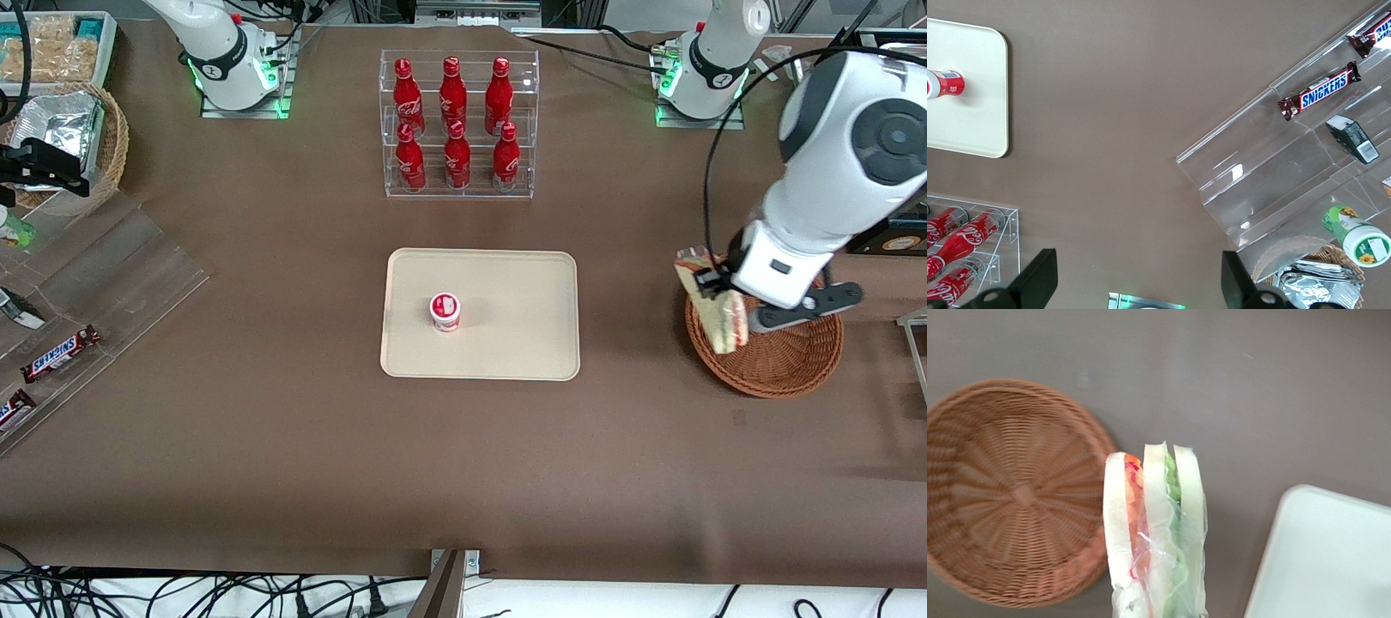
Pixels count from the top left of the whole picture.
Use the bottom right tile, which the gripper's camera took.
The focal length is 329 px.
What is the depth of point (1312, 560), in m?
0.47
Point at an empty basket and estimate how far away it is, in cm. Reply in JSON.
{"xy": [1004, 491], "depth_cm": 45.5}
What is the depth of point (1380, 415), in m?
0.45
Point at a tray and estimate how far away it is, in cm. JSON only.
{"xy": [1333, 577], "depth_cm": 47.0}
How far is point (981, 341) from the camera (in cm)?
44.5
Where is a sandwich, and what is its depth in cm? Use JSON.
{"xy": [1155, 559], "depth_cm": 12.4}
